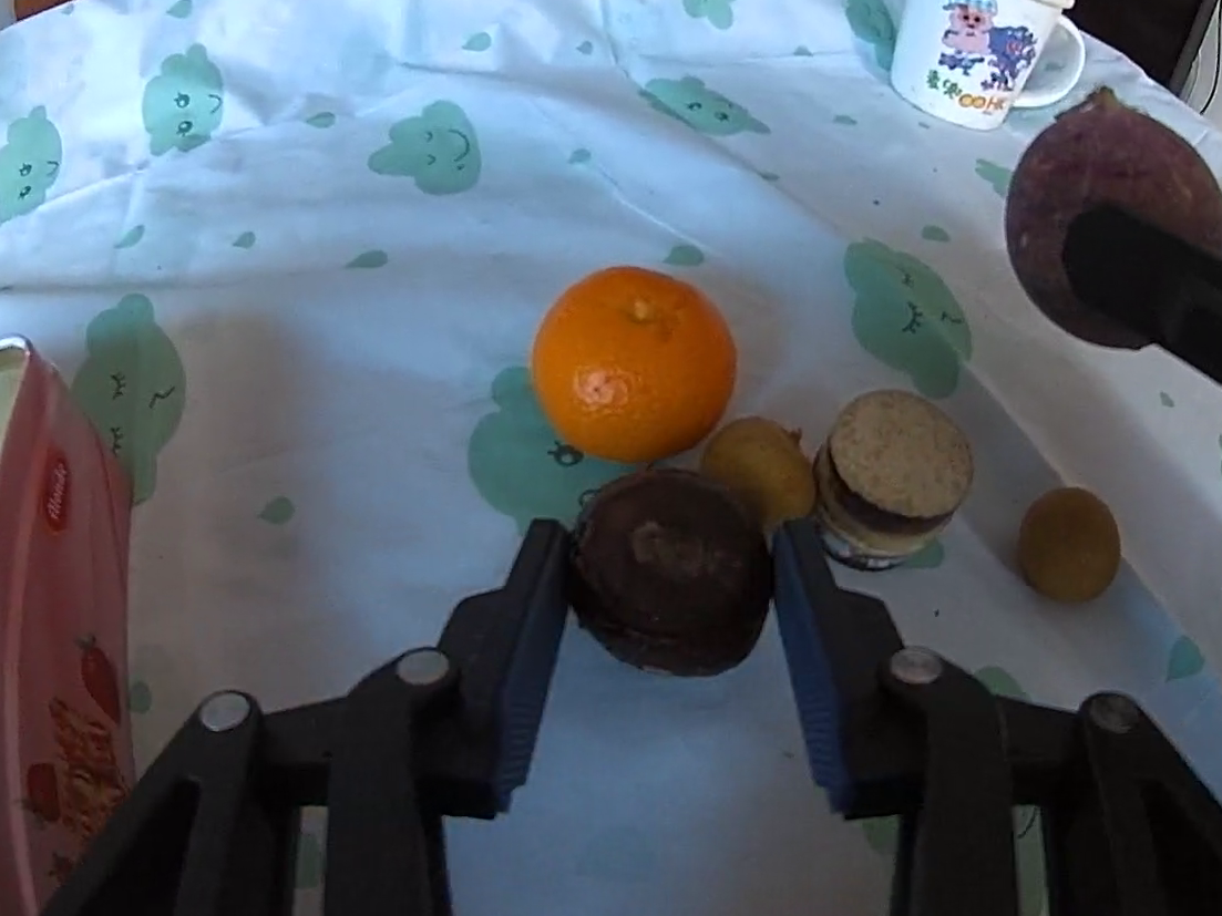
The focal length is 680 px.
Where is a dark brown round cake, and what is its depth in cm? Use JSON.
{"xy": [670, 569], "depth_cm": 10.7}
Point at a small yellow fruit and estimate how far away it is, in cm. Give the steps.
Location: (758, 464)
Opposite edges: (720, 427), (812, 508)
Span in pixels = sqrt((812 - 720)**2 + (508 - 427)**2) = 123 px
Physical span ~ 2.6 cm
Depth = focal length * physical span / span in pixels = 680 * 2.6 / 123 = 14.4 cm
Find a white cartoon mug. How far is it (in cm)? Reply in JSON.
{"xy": [983, 27], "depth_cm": 29.4}
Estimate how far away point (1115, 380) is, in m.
0.206
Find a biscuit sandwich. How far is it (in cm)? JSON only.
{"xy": [895, 476], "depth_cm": 13.1}
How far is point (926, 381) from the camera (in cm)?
18.6
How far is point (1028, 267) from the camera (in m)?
0.113
